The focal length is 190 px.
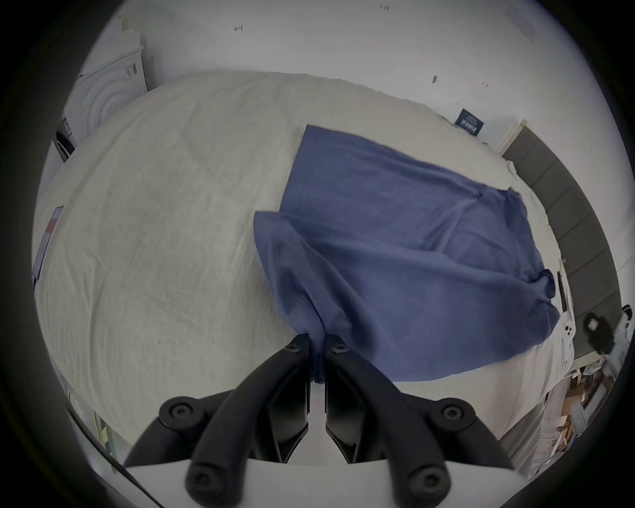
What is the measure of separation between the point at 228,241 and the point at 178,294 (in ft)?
0.222

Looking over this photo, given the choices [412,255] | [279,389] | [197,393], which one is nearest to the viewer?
[279,389]

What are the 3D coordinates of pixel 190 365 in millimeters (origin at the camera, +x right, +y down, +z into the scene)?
(-101, 88, 109)

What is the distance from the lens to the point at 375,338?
0.135 m

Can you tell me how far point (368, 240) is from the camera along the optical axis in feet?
0.574

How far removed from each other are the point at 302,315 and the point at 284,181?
152 mm

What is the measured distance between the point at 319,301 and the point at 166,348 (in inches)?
5.36

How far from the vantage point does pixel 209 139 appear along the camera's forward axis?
22.4 cm

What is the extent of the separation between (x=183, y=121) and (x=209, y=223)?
11.75 inches

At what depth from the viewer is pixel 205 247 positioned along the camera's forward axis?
0.154 metres

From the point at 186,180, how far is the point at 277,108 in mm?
238

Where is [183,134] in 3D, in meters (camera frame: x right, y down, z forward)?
(-0.234, -0.208, 0.225)

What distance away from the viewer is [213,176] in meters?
0.192

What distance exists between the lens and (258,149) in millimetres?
223

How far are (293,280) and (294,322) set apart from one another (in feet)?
0.097

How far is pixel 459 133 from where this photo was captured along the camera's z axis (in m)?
0.535

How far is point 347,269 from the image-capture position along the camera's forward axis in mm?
162

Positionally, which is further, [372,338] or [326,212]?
[326,212]

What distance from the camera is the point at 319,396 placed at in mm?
118

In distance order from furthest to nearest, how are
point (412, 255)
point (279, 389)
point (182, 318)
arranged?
point (412, 255) → point (182, 318) → point (279, 389)

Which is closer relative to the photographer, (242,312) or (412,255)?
(242,312)

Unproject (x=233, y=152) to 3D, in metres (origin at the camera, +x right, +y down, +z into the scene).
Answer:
(-0.116, -0.140, 0.215)

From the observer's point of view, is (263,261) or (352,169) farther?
(352,169)
